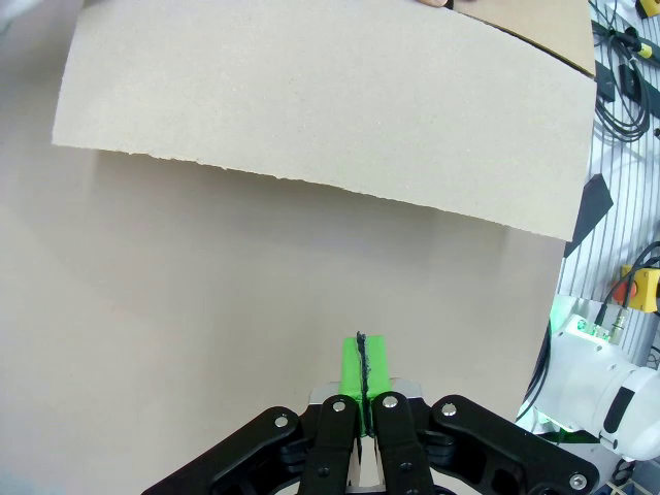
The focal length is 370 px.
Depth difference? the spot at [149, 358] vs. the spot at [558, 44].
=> 7.9 centimetres
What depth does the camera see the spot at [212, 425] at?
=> 28.9 centimetres
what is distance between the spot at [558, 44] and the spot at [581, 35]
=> 3.4 centimetres
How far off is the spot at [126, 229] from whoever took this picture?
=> 26.2 centimetres
